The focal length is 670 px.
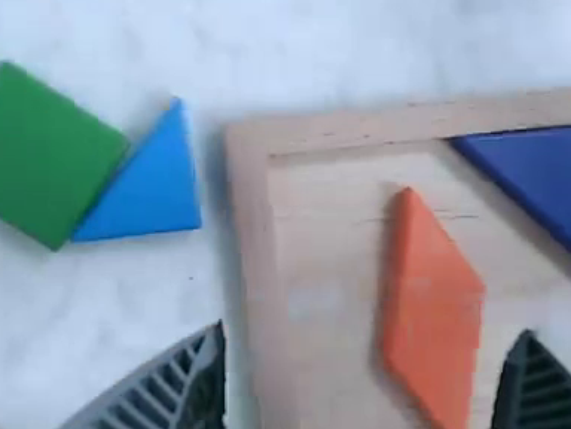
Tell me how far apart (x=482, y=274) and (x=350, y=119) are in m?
0.060

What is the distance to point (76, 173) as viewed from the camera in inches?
6.61

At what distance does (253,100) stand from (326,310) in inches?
2.43

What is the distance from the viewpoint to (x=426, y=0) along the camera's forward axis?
19.0 cm

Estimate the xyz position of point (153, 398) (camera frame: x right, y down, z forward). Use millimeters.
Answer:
(-20, 28, 101)

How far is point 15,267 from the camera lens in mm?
175

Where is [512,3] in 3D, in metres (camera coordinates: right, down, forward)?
(0.064, -0.059, 0.194)

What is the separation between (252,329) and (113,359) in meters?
0.038

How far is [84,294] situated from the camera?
0.178 m

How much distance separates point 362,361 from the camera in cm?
19.1

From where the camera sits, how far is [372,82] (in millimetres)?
189

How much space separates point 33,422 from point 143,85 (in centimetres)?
9.5

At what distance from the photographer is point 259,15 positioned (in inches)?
7.20

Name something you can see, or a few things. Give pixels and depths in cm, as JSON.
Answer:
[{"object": "light blue triangle", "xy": [146, 185], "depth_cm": 17.2}, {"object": "orange parallelogram", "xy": [433, 315], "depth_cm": 18.8}, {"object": "wooden tray", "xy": [246, 245], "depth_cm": 18.4}]

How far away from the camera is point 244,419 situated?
0.187 metres
